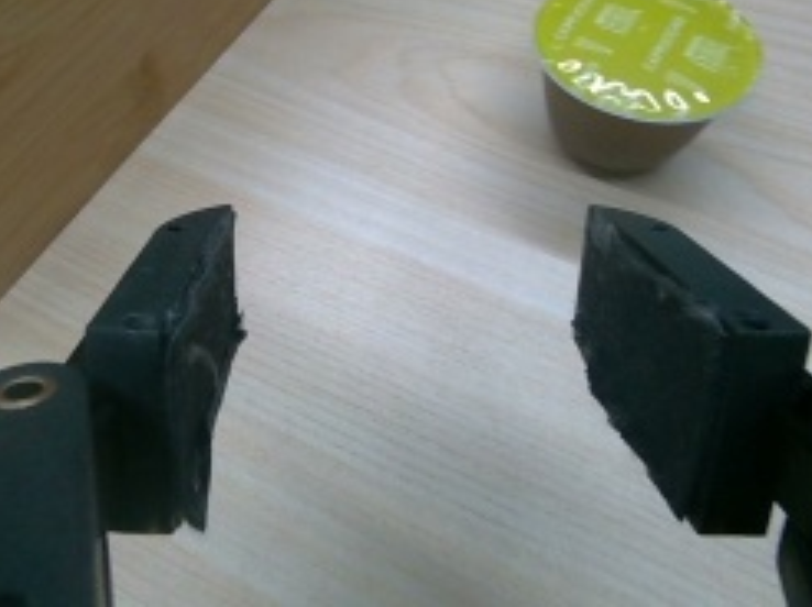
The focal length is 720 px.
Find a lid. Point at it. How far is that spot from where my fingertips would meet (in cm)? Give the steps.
Where the fingertips would meet: pixel (402, 252), depth: about 11.2 cm
Lid: pixel (651, 51), depth: about 16.6 cm
Ahead = object depth - fingertip depth = 16.6 - 11.2 = 5.4 cm
Right of the fingertips: about 6.2 cm
Down from the fingertips: about -4.4 cm
Straight-line distance = sqrt(ahead^2 + right^2 + down^2) = sqrt(5.4^2 + 6.2^2 + (-4.4)^2) = 9.3 cm
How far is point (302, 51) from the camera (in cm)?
22.6
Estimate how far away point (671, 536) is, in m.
0.137
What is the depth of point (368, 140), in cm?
20.2
